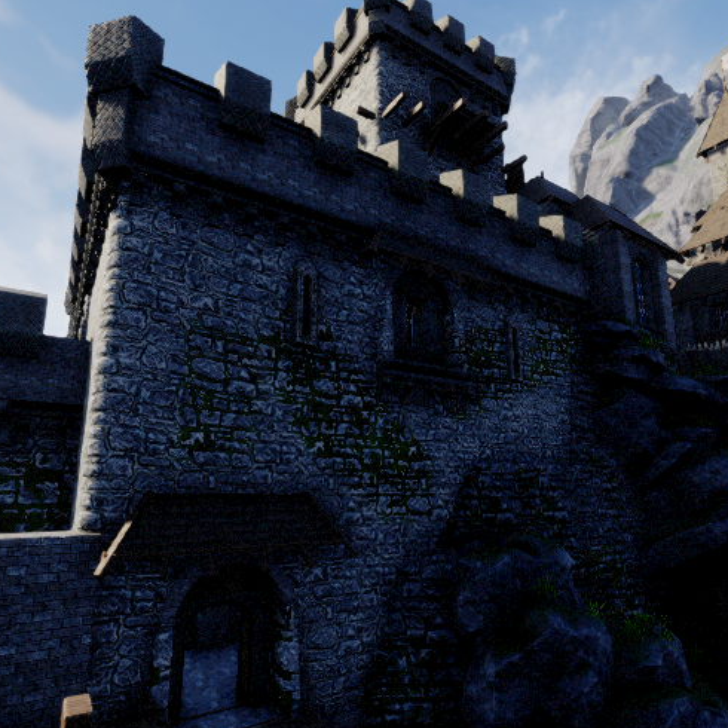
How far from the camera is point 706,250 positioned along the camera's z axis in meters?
37.7

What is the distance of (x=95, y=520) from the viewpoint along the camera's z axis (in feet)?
33.8

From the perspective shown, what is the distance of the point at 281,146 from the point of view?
575 inches

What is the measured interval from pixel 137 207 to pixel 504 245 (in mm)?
13749

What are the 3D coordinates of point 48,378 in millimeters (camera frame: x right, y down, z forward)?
(-9625, 454, 13973)

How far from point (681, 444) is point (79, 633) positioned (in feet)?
75.3

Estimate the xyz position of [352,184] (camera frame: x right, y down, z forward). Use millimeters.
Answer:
(-412, -5806, 15903)

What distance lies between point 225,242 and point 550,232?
14986mm

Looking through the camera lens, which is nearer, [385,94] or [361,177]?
[361,177]

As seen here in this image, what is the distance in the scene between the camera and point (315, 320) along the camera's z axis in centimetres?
1437

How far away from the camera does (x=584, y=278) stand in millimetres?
22651

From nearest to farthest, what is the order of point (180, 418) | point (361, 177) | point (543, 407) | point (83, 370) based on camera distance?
1. point (180, 418)
2. point (83, 370)
3. point (361, 177)
4. point (543, 407)

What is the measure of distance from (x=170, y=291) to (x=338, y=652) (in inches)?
425

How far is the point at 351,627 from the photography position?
13.1 metres

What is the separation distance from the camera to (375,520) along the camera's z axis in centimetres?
1428

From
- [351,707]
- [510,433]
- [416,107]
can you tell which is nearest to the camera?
[351,707]

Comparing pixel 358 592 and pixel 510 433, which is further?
pixel 510 433

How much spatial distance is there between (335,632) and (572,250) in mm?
18249

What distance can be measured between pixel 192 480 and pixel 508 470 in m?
11.3

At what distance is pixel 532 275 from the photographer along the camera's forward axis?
67.1ft

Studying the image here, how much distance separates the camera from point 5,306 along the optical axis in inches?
524

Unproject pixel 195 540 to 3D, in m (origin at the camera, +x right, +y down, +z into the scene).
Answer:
(-3.95, 4.12, 10.68)

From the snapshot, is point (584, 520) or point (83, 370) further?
point (584, 520)
